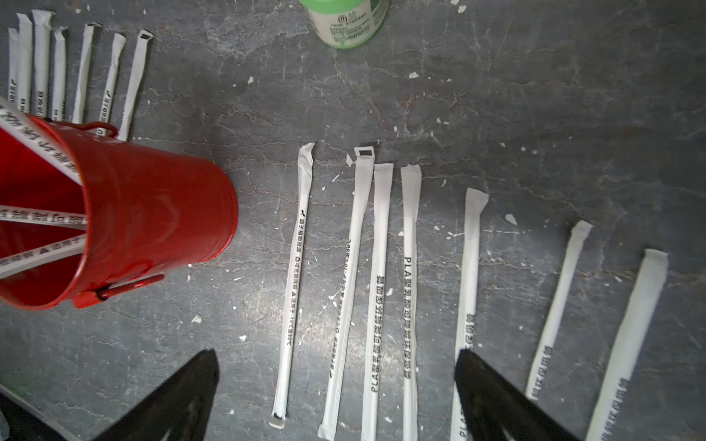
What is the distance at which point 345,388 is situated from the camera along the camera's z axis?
0.212m

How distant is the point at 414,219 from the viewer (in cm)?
19.1

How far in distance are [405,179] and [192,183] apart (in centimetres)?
15.9

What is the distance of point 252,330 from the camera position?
9.04 inches

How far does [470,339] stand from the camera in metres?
0.183

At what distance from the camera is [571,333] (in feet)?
0.571

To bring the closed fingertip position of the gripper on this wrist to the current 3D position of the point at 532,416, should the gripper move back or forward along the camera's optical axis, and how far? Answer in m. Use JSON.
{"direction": "back", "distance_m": 0.034}

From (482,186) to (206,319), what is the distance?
26.8 centimetres

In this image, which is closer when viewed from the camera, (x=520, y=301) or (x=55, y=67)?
(x=520, y=301)

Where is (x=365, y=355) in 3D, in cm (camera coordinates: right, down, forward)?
(2.1, 10.6, 20.7)

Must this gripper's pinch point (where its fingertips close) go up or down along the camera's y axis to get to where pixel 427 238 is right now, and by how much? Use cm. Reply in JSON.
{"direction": "up", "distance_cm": 3.8}

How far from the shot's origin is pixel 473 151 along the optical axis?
0.599ft

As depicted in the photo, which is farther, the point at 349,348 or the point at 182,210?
the point at 349,348

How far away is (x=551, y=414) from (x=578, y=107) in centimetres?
20.3

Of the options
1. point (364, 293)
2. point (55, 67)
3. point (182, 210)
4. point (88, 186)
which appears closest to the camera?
point (88, 186)

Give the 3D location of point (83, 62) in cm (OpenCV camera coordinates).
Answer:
(-26.2, -15.1, 25.1)

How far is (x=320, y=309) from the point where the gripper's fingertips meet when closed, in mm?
122

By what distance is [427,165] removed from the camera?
7.47 inches

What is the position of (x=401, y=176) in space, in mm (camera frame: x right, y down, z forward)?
(47, -31, 190)

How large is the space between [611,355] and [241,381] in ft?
0.963

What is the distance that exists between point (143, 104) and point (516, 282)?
14.22 inches

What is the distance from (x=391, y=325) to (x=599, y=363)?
142 mm

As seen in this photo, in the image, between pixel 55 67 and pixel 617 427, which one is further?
pixel 55 67

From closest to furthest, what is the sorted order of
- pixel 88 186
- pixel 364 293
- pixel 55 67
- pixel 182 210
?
1. pixel 88 186
2. pixel 182 210
3. pixel 364 293
4. pixel 55 67

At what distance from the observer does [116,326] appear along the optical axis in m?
0.266

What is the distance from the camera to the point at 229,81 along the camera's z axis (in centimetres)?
22.3

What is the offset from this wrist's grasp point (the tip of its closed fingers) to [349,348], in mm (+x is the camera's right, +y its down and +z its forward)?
(7, 51, 114)
